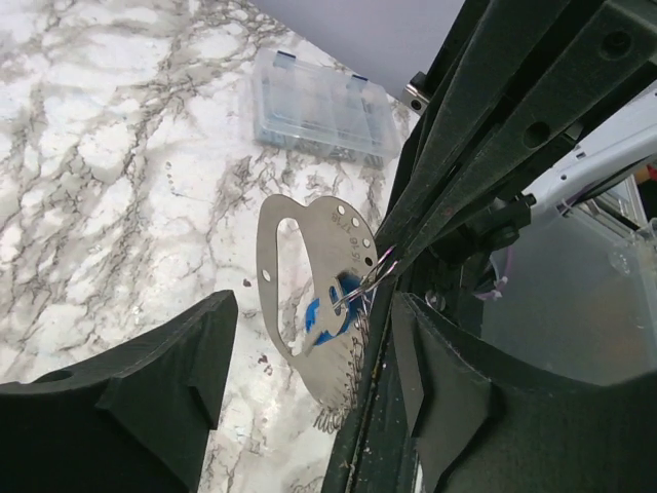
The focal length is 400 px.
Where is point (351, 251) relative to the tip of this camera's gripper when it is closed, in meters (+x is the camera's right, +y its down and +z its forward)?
(0.015, -0.019, 0.020)

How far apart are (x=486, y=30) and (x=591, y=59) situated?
0.034 m

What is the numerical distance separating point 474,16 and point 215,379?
15.9cm

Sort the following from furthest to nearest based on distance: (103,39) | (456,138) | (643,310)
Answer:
(643,310) → (103,39) → (456,138)

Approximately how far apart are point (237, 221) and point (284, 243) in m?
0.058

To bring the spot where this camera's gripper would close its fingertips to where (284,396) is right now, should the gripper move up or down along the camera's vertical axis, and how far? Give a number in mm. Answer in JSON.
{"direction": "down", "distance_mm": 117}

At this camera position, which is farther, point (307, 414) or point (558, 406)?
point (307, 414)

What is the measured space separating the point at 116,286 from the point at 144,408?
1.046 feet

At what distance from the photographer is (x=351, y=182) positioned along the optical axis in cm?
55.1

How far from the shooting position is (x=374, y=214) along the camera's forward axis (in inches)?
21.33

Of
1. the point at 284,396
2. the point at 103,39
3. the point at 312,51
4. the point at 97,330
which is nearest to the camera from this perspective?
the point at 97,330

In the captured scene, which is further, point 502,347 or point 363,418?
point 502,347

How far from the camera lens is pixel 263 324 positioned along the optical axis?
1.309 feet

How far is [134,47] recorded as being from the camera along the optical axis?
493 mm

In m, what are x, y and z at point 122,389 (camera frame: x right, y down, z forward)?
(-0.036, 0.024, 0.069)

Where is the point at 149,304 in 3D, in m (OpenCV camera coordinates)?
(-0.164, 0.048, 0.360)

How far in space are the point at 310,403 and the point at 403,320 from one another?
0.279 m

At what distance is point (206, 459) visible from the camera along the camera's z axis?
32.3cm

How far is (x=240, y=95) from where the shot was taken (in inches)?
21.10

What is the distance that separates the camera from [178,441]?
0.308ft

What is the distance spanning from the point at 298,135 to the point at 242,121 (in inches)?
3.13

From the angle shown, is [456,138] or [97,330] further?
[97,330]

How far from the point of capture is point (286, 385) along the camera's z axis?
380 millimetres

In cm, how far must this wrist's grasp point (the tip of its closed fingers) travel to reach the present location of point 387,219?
4.6

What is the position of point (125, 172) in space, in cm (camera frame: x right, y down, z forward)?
(-21.1, -8.1, 41.0)

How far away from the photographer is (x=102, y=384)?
0.065 m

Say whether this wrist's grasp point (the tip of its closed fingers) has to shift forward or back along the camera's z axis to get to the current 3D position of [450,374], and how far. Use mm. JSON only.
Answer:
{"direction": "back", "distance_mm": 65}
